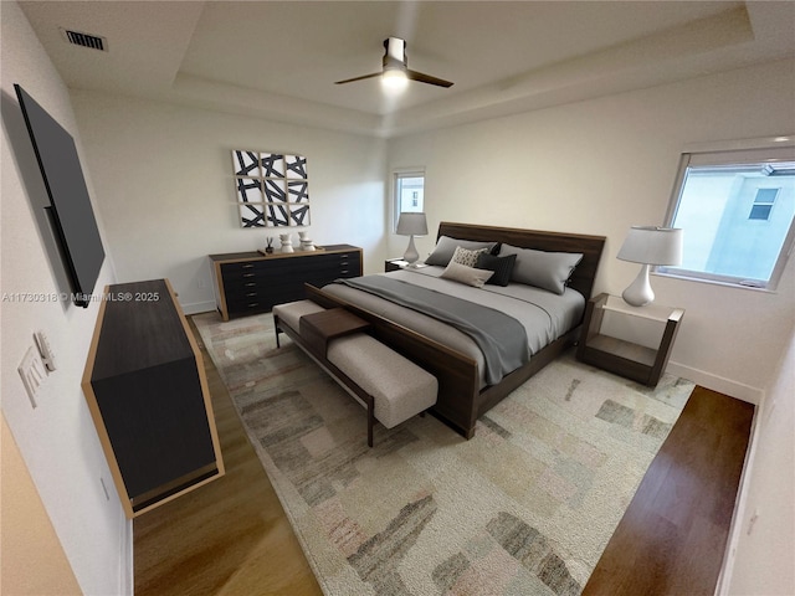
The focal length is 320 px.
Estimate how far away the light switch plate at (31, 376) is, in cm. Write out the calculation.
Edges: (32, 344), (35, 408)
Physical span: about 16.9 cm
Span in pixels = sqrt((35 - 32)^2 + (408 - 344)^2) = 64 px
Depth = focal length * physical span / span in pixels = 320 * 16.9 / 64 = 84.5 cm
